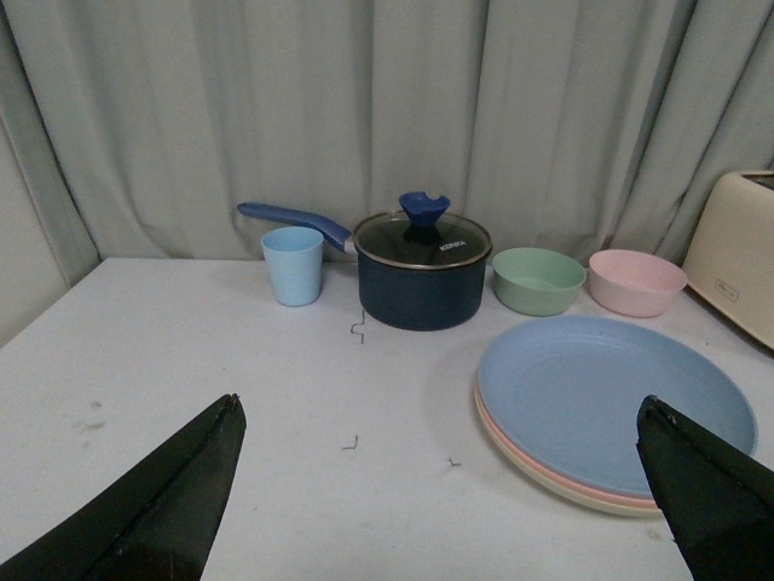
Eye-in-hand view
How far the fingers are from the blue plate at x=610, y=393 (millimeters)? 431 millimeters
